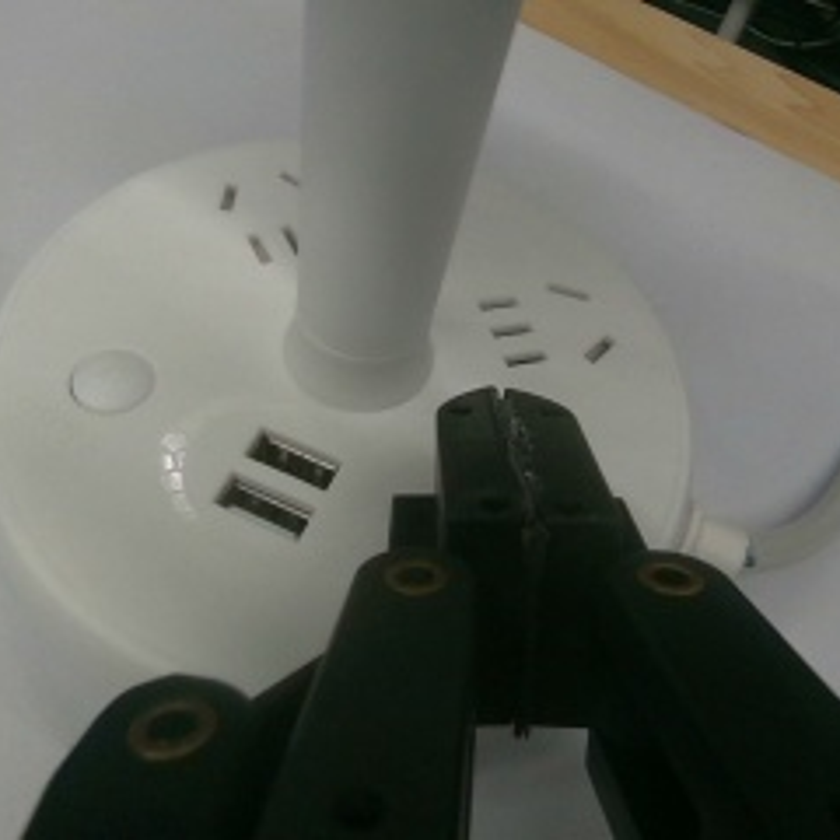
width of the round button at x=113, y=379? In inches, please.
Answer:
0.5 in
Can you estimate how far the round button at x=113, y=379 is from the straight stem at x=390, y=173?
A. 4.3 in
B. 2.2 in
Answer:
B. 2.2 in
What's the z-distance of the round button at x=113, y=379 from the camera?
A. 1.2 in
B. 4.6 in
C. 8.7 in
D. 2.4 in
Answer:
B. 4.6 in
